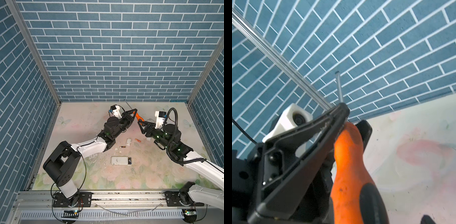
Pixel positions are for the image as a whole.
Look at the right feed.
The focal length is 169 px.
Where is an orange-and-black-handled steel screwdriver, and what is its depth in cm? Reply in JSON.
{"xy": [350, 179], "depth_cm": 9.5}
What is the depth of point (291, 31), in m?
0.612
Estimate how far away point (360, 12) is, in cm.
47.0
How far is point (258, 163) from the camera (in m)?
0.135
